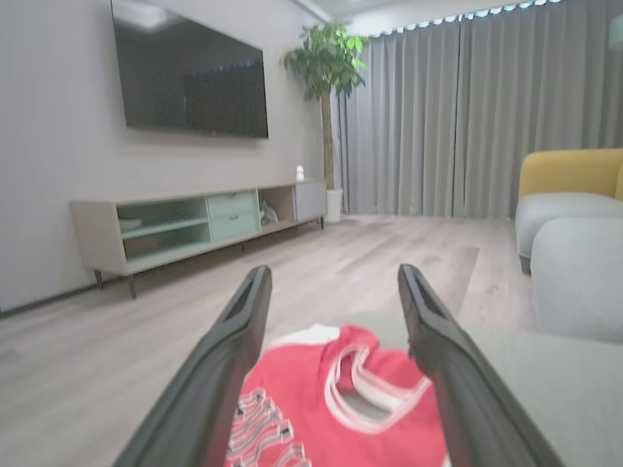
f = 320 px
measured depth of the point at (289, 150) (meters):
3.25
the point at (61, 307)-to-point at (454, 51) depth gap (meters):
1.65
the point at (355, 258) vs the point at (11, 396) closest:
point at (11, 396)
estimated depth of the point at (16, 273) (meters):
1.56
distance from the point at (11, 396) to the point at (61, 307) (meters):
0.77
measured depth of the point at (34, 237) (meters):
1.62
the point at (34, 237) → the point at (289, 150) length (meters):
2.15
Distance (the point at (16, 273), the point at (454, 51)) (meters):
3.93
